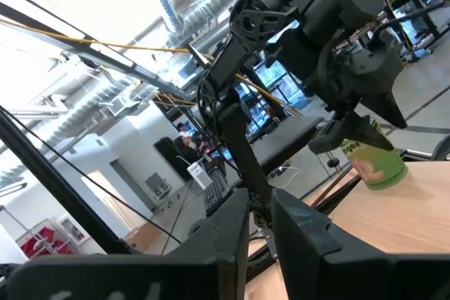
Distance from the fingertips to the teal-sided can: 363 mm.
